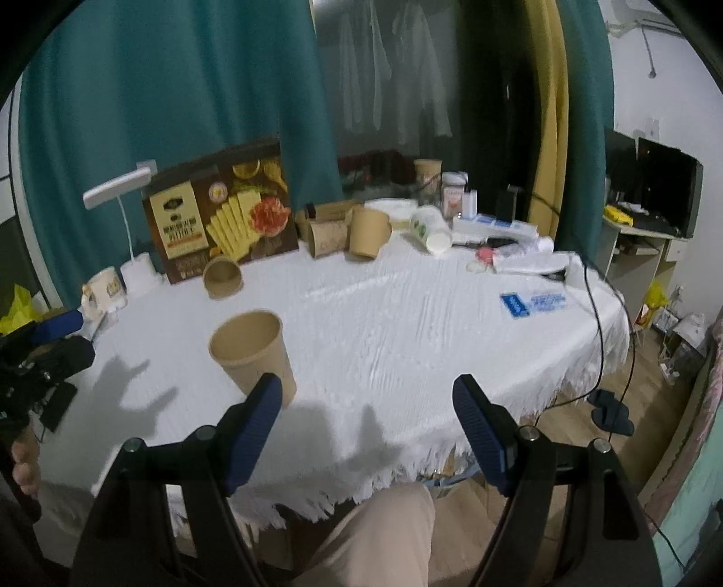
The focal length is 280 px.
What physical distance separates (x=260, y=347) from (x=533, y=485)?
0.907ft

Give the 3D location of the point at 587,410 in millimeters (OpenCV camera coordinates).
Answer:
(1018, 494, 888)

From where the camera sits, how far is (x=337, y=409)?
257 millimetres

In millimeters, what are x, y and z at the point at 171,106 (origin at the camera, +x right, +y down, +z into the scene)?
(-458, -464, 409)

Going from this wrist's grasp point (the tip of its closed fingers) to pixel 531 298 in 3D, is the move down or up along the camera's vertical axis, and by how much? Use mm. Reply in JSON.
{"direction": "up", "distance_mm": 42}

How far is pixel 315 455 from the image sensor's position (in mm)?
217

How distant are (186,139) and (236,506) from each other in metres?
0.72

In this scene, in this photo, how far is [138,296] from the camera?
0.51 meters

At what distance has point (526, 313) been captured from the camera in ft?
1.10

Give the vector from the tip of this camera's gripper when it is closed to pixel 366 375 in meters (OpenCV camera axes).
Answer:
(0.001, 0.043, 0.162)

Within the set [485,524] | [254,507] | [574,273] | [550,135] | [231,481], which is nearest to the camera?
[231,481]

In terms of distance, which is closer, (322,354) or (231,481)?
(231,481)

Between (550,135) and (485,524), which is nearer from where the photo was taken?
(485,524)

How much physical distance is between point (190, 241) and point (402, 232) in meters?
0.48

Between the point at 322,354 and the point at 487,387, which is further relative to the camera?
the point at 322,354

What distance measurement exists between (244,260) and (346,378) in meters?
0.42

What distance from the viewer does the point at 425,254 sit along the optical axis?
1.675 ft

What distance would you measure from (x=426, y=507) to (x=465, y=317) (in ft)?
0.81

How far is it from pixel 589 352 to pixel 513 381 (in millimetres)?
179

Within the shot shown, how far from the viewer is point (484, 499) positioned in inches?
26.66

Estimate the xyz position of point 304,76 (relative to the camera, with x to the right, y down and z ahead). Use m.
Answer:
(-0.133, -0.496, 0.446)

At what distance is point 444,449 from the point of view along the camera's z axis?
252mm

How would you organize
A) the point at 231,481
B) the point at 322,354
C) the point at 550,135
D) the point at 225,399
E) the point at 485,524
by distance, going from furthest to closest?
the point at 550,135
the point at 485,524
the point at 322,354
the point at 225,399
the point at 231,481

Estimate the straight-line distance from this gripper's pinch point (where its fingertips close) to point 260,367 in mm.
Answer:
127

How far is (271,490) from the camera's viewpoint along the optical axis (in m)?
0.20

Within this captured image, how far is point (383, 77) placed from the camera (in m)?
0.88

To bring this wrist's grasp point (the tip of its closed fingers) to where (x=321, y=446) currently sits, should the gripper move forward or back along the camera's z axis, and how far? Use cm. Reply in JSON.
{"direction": "forward", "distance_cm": 9.5}
